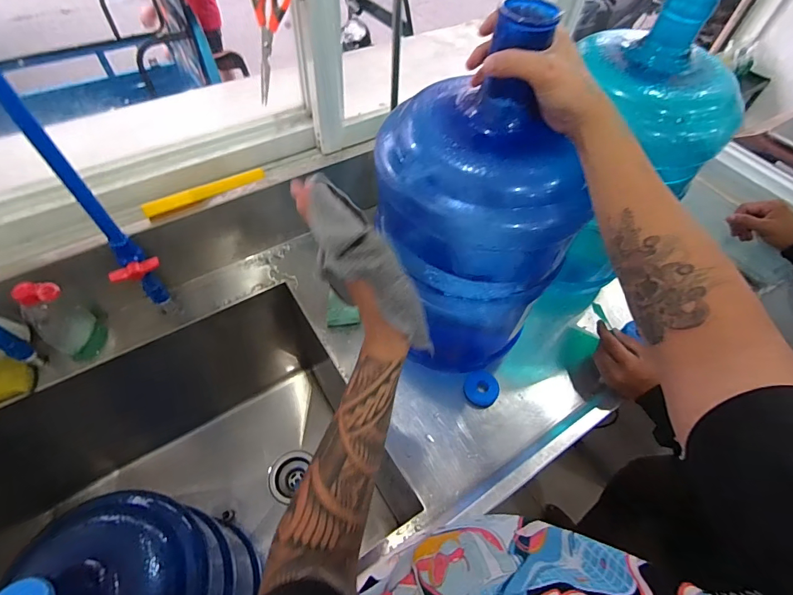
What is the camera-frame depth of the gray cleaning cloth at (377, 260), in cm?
33.0
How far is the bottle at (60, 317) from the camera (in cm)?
62.0
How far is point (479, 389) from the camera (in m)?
0.656
